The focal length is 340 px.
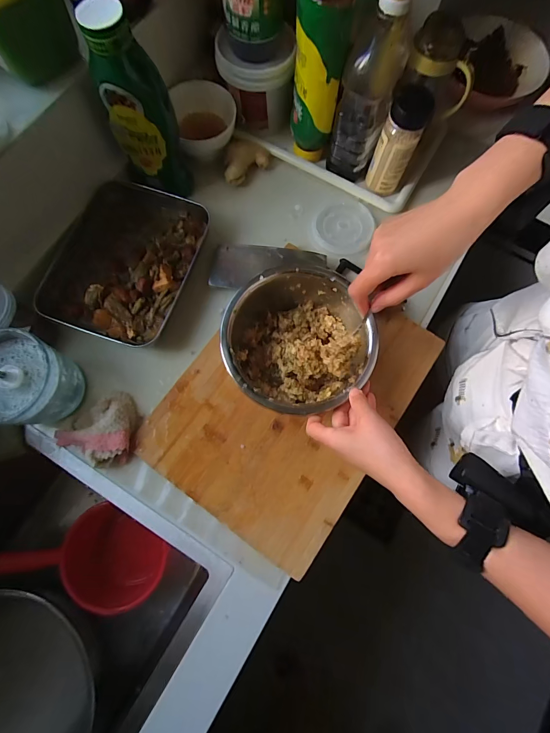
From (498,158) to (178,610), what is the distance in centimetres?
75.2

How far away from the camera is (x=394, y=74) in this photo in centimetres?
49.2

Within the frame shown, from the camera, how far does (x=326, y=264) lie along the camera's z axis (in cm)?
55.4

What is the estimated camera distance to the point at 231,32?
49.4 centimetres

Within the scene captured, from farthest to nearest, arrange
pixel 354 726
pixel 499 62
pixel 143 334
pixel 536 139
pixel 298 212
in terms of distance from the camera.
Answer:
1. pixel 354 726
2. pixel 499 62
3. pixel 298 212
4. pixel 143 334
5. pixel 536 139

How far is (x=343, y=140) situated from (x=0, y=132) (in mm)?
468

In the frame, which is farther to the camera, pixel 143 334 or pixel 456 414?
pixel 143 334

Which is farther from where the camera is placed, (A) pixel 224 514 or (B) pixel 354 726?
(B) pixel 354 726

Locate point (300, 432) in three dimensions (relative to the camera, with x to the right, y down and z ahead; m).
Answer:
(0.036, 0.094, 0.478)

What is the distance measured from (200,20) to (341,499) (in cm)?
81.9

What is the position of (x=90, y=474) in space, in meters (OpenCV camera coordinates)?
(-0.260, 0.153, 0.475)

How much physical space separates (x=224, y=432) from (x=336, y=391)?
0.548 feet

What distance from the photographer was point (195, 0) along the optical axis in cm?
55.0

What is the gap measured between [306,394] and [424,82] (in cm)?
55.0

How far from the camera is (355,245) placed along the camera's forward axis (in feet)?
1.855

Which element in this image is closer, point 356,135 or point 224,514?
point 224,514

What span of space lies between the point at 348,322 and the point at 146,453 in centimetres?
33.9

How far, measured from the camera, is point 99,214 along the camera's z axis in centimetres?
54.9

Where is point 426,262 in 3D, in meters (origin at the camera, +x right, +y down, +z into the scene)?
(0.134, -0.092, 0.298)

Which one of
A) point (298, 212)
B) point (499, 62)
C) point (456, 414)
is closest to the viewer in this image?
point (456, 414)

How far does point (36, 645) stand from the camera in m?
0.557

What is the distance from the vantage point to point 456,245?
0.290 m

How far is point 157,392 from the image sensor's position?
0.508 m
